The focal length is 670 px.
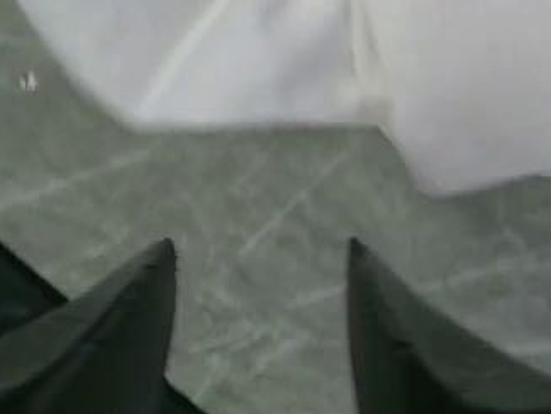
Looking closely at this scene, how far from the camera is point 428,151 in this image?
24.4 centimetres

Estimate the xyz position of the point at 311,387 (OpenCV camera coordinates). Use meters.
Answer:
(0.017, 0.088, 0.330)

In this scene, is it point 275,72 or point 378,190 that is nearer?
point 275,72

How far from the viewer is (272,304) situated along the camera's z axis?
310 mm

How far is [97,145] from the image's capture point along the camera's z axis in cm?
28.3

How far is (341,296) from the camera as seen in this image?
30.4cm

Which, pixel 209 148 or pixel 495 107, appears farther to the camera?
pixel 209 148

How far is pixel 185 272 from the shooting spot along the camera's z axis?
307 mm

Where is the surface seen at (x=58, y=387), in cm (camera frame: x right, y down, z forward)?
(-2.5, 2.1, 7.7)

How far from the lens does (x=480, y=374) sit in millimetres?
77

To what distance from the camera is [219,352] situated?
0.326m

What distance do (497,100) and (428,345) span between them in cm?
16.3

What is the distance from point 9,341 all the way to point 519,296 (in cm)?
24.9

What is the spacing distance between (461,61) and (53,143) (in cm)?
17.1

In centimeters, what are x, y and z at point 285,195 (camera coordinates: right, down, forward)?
(0.4, -0.5, 28.4)

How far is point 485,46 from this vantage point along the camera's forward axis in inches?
8.82

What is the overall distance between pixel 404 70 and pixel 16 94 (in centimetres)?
16.0

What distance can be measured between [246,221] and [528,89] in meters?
0.128

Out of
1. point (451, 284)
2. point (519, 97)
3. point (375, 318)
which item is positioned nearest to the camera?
point (375, 318)

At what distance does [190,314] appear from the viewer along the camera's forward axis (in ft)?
1.042

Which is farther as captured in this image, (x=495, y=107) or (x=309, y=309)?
(x=309, y=309)

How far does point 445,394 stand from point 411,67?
0.178m

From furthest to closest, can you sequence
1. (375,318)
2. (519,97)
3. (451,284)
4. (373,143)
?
(451,284), (373,143), (519,97), (375,318)
